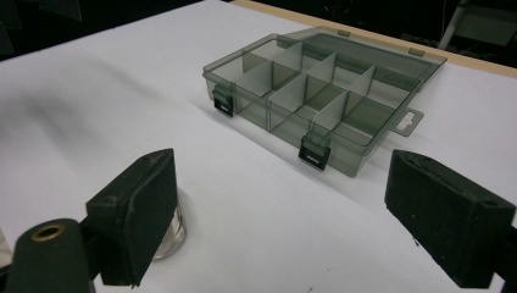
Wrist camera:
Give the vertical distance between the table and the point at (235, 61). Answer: 3.1 centimetres
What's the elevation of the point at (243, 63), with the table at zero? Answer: 2.5 centimetres
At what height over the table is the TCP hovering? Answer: 10.3 centimetres
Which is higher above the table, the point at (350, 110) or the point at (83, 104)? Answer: the point at (350, 110)
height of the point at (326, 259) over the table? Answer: 0.0 centimetres
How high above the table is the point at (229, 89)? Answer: 3.3 centimetres
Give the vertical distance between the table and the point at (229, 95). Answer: 3.0 centimetres
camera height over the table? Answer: 18.7 centimetres
